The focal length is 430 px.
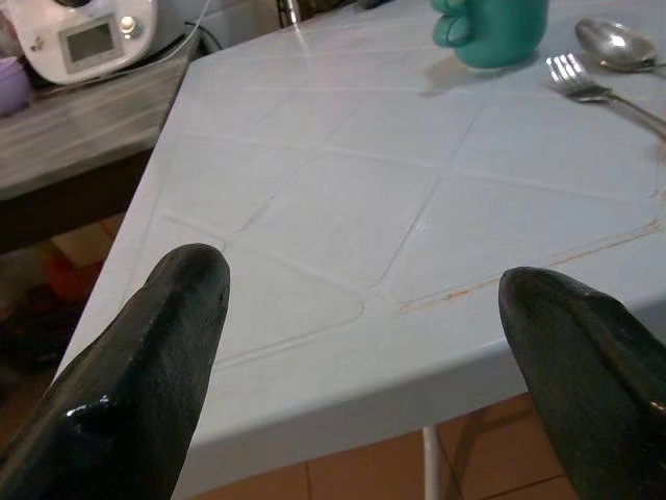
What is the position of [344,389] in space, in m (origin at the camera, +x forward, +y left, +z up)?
(0.160, -0.005, -0.054)

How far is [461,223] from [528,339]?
135mm

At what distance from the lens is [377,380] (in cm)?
15.9

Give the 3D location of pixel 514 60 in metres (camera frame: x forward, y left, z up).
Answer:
(0.338, -0.149, 0.151)

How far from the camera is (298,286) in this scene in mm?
212

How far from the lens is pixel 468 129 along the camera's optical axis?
28.7 centimetres

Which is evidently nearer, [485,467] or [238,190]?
[238,190]

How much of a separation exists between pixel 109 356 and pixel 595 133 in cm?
27.4

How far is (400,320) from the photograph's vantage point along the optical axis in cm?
17.8

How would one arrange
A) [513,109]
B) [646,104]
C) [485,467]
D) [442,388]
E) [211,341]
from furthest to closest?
1. [485,467]
2. [513,109]
3. [646,104]
4. [442,388]
5. [211,341]

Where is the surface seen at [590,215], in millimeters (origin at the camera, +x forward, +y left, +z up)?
(195, -122, 15)

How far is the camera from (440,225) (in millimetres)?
218

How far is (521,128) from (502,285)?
207 millimetres

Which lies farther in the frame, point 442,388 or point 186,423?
point 442,388

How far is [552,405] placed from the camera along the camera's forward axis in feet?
0.257

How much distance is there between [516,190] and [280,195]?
150mm

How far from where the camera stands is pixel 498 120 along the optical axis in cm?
28.5

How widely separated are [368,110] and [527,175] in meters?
0.168

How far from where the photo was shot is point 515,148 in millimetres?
255

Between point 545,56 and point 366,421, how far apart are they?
0.331 m

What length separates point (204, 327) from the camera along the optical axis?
3.35 inches

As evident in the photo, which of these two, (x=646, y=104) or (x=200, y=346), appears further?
(x=646, y=104)

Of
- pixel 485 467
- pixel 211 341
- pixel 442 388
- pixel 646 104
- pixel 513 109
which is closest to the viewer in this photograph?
pixel 211 341
